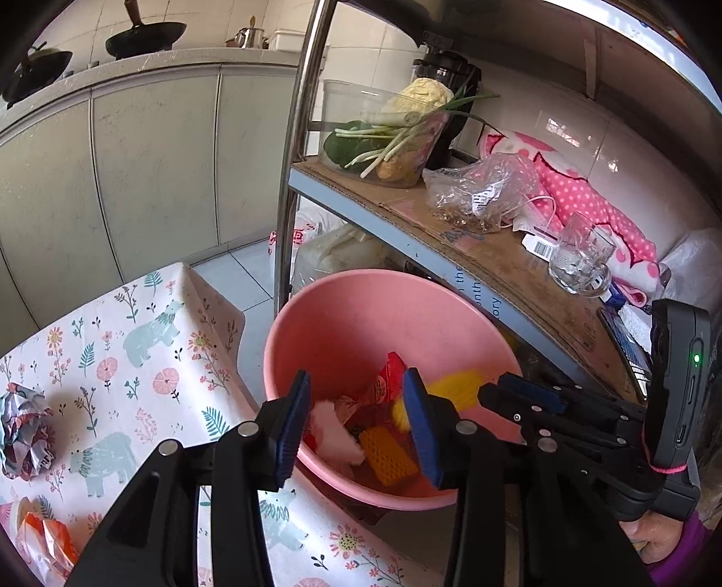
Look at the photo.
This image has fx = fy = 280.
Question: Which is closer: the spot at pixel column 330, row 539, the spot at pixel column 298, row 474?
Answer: The spot at pixel column 330, row 539 is in front.

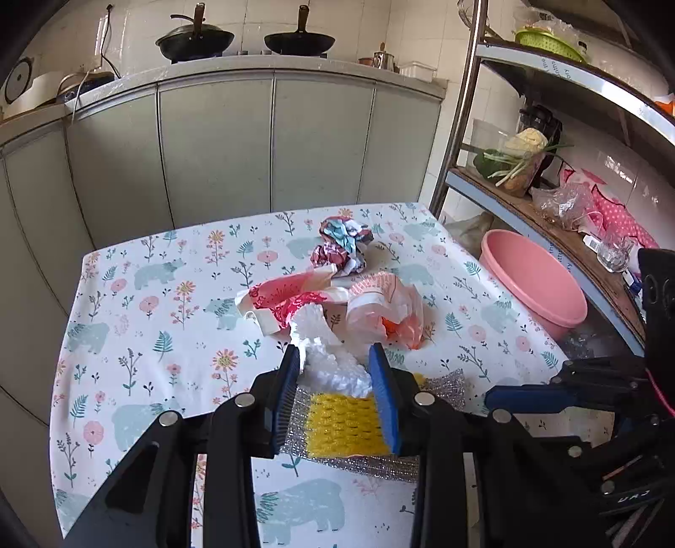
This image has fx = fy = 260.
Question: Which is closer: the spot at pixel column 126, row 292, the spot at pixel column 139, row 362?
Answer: The spot at pixel column 139, row 362 is in front.

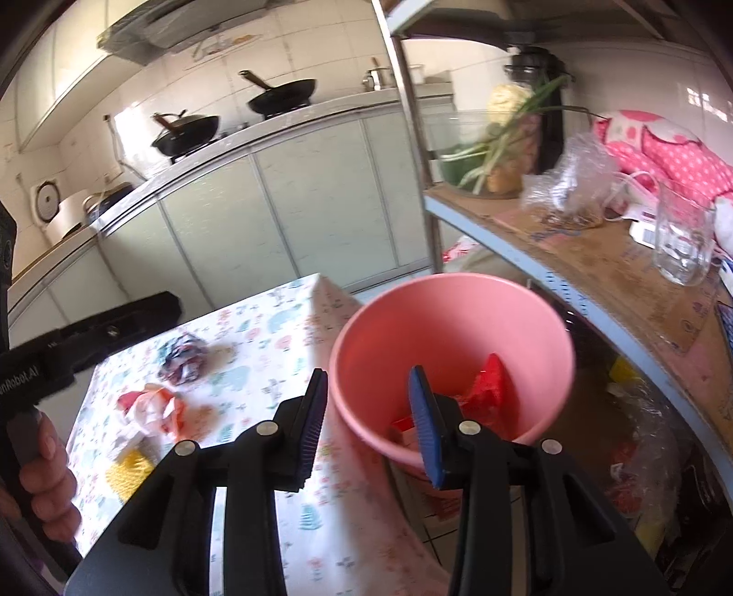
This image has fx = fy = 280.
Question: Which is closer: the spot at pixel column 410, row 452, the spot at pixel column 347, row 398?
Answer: The spot at pixel column 410, row 452 is in front.

